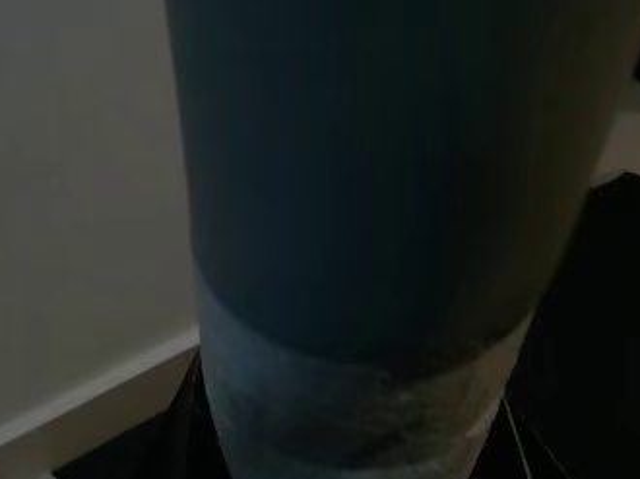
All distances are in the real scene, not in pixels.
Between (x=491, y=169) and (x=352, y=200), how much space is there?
0.037ft

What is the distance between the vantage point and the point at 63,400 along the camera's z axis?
798mm

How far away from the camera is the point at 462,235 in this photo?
0.216 ft

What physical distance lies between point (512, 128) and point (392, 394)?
22mm

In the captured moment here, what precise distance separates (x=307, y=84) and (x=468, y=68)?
0.038 feet

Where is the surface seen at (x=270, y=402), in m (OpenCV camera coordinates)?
(-0.004, 0.012, 0.060)

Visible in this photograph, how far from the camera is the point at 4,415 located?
0.767 m

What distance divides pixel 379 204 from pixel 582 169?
1.9 centimetres

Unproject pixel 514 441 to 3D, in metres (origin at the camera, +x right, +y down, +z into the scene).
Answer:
(0.018, 0.019, 0.074)

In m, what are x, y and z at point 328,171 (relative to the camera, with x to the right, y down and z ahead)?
(0.001, -0.005, 0.062)

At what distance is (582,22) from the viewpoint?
0.057 metres

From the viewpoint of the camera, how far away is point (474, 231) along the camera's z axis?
0.216 feet

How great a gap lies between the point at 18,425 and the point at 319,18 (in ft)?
2.662

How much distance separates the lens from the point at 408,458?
6.2 centimetres

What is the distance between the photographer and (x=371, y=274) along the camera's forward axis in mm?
65

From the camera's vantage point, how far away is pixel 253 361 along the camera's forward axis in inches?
2.36

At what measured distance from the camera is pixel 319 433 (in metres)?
0.060

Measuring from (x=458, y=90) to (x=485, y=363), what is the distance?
0.83 inches
